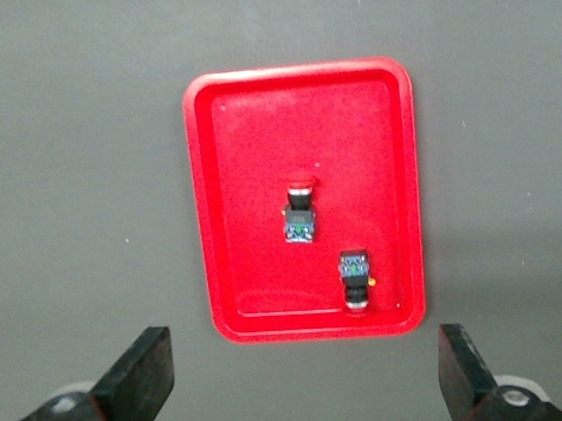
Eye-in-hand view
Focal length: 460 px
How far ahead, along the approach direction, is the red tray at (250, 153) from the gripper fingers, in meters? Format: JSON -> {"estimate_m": 0.407}
